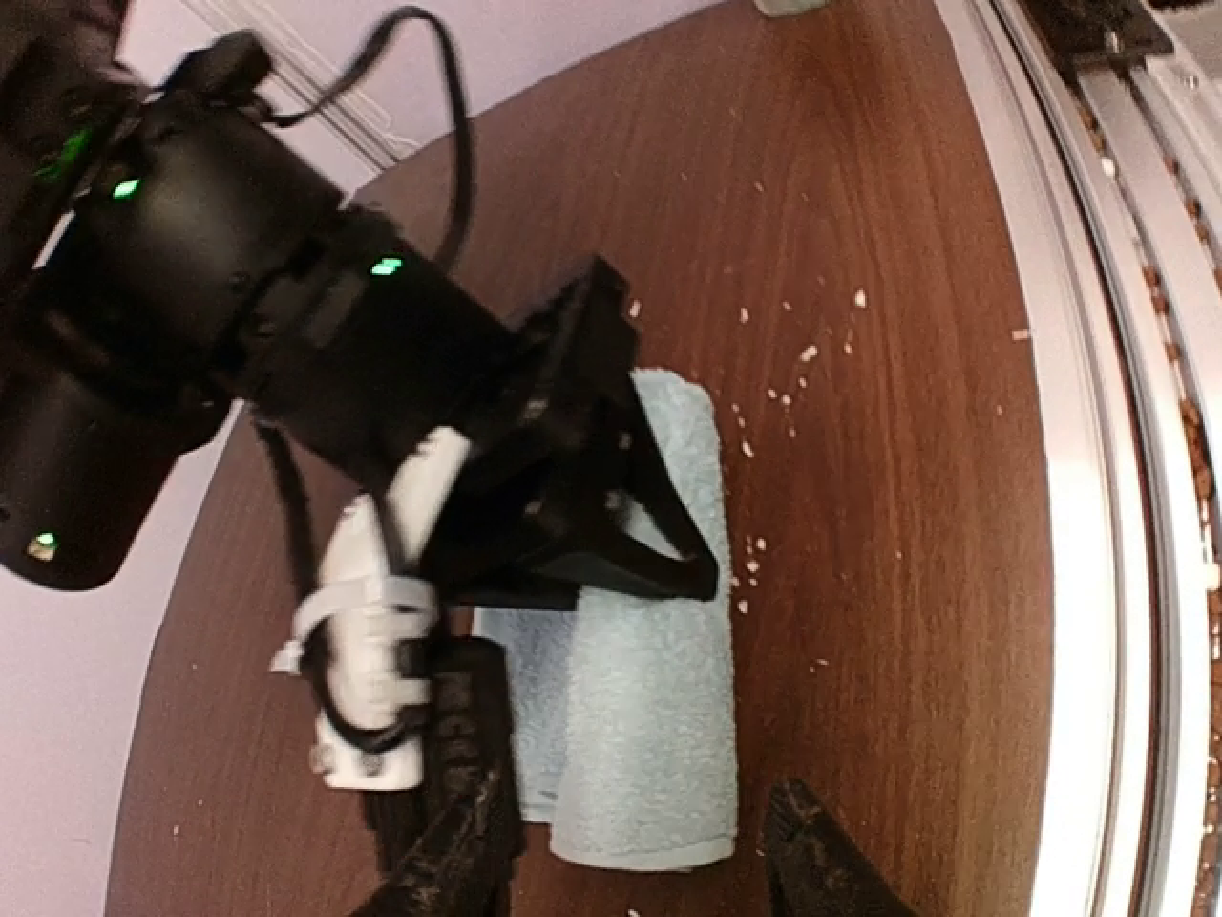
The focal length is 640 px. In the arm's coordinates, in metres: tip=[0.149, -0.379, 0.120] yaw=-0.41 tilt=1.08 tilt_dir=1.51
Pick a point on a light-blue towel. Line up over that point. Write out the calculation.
Light-blue towel: at (621, 688)
Going straight down, the gripper lands at: (826, 814)
Offset right in the picture ≈ -0.040 m
Offset up in the picture ≈ 0.037 m
Picture right, in the arm's axes = (cos(yaw), sin(yaw)) = (cos(-0.41), sin(-0.41)) = (0.917, -0.399)
Picture up, in the arm's axes = (-sin(yaw), cos(yaw)) = (0.399, 0.917)
Move = offset right × picture right + offset up × picture up = -0.040 × (0.917, -0.399) + 0.037 × (0.399, 0.917) = (-0.022, 0.050) m
Target = tip + move = (0.149, -0.379) + (-0.022, 0.050) = (0.127, -0.329) m
Length of the move = √((-0.022)² + 0.050²) = 0.055 m
Already lined up (within 0.02 m)? 0.055 ≥ 0.02, so no
